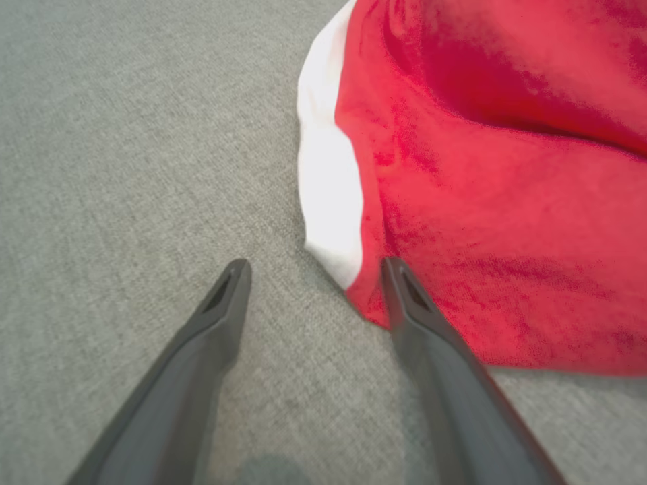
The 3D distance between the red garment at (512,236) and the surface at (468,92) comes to 6.3 centimeters.
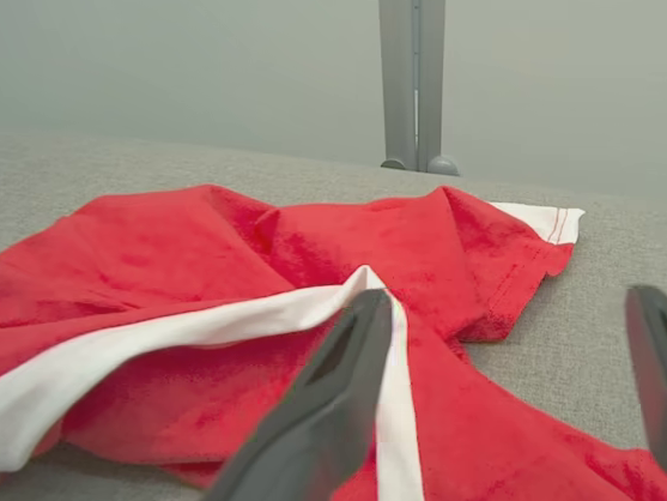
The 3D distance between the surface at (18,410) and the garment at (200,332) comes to 5.5 centimeters.
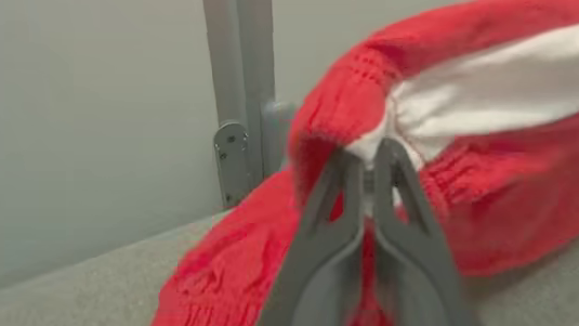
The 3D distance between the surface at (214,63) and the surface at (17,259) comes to 26.6 centimeters.
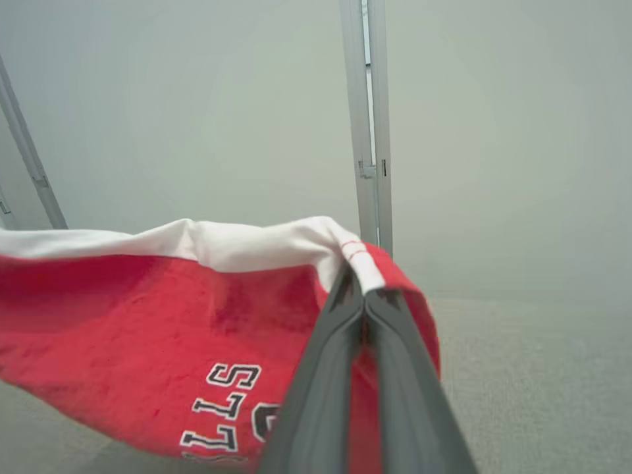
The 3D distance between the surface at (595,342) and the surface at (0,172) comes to 139.8 centimeters.
